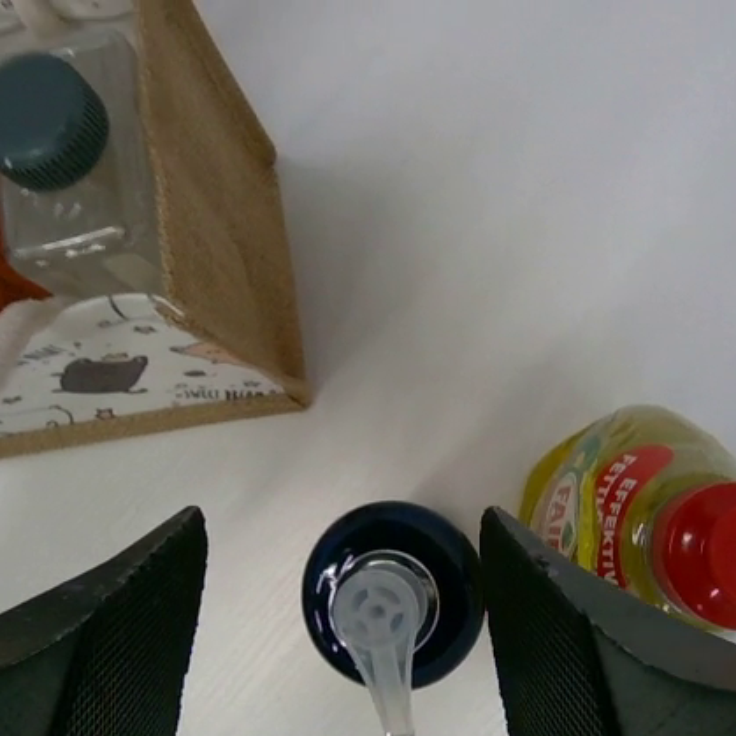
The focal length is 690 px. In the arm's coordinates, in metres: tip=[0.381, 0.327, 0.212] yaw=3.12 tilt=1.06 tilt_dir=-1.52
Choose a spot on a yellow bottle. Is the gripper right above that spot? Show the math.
Yellow bottle: pixel (642, 496)
Going straight down, the gripper lands at: (363, 529)
Gap right in the image ≈ 0.069 m
Gap up in the image ≈ 0.006 m
Image right, in the arm's axes = (cos(yaw), sin(yaw)) = (cos(3.12), sin(3.12)) = (-1.000, 0.022)
Image up, in the arm's axes = (-sin(yaw), cos(yaw)) = (-0.022, -1.000)
Move = gap right * image right + gap up * image up = 0.069 * (-1.000, 0.022) + 0.006 * (-0.022, -1.000) = (-0.069, -0.004) m
New position = tip + move = (0.381, 0.327) + (-0.069, -0.004) = (0.312, 0.323) m
Length of the move = sqrt((-0.069)^2 + (-0.004)^2) = 0.069 m
Lined up (within 0.02 m)? 0.069 >= 0.02, so no
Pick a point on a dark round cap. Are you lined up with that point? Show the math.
Dark round cap: pixel (39, 122)
Going straight down, the gripper lands at: (363, 529)
Gap right in the image ≈ -0.084 m
Gap up in the image ≈ 0.106 m
Image right, in the arm's axes = (cos(yaw), sin(yaw)) = (cos(3.12), sin(3.12)) = (-1.000, 0.022)
Image up, in the arm's axes = (-sin(yaw), cos(yaw)) = (-0.022, -1.000)
Move = gap right * image right + gap up * image up = -0.084 * (-1.000, 0.022) + 0.106 * (-0.022, -1.000) = (0.082, -0.108) m
New position = tip + move = (0.381, 0.327) + (0.082, -0.108) = (0.463, 0.219) m
Length of the move = sqrt(0.082^2 + (-0.108)^2) = 0.136 m
Lined up (within 0.02 m)? 0.136 >= 0.02, so no
